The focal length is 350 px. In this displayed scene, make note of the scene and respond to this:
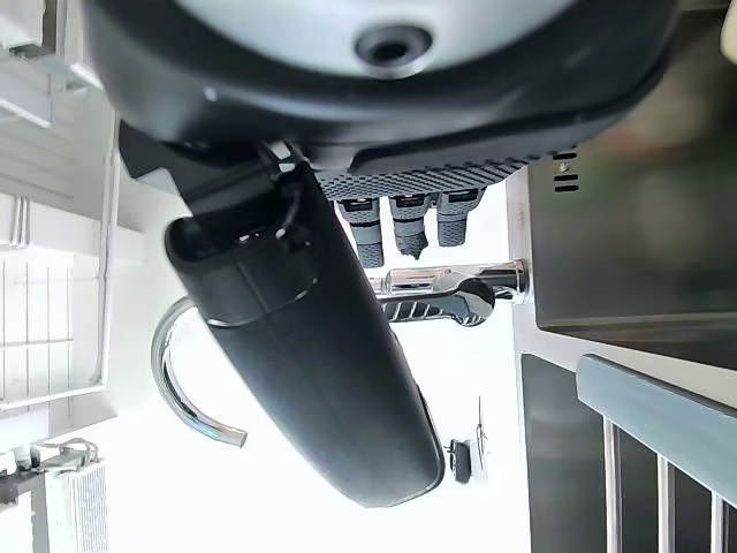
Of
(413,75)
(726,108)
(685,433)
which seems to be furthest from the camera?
(726,108)

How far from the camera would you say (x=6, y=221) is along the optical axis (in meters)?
1.452

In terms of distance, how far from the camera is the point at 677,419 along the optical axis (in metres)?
0.141

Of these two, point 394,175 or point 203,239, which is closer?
point 203,239

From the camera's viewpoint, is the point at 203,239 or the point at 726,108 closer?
the point at 203,239

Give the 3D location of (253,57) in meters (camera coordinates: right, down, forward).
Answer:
(-0.013, -0.026, 0.039)

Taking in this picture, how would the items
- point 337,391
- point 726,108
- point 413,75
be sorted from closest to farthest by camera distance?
1. point 413,75
2. point 337,391
3. point 726,108

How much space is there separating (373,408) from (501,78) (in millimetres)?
60

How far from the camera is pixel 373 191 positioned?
9.4 centimetres

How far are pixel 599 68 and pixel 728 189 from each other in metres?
0.346

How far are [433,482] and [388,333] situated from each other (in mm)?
44

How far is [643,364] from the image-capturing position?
17.0 cm

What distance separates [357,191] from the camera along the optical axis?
90 mm

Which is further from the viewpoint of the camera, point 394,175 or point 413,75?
point 394,175

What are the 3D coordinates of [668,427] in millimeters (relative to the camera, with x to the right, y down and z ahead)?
(129, 60, 146)

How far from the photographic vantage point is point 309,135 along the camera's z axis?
0.164ft

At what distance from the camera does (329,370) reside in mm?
65

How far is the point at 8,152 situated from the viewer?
1.642 metres

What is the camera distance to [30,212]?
5.018 ft

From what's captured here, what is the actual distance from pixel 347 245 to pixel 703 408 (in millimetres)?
154

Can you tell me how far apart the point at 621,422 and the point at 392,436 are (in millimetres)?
169

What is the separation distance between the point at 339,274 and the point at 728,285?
0.360 m

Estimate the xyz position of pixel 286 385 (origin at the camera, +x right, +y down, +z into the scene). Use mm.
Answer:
(-15, 18, 66)
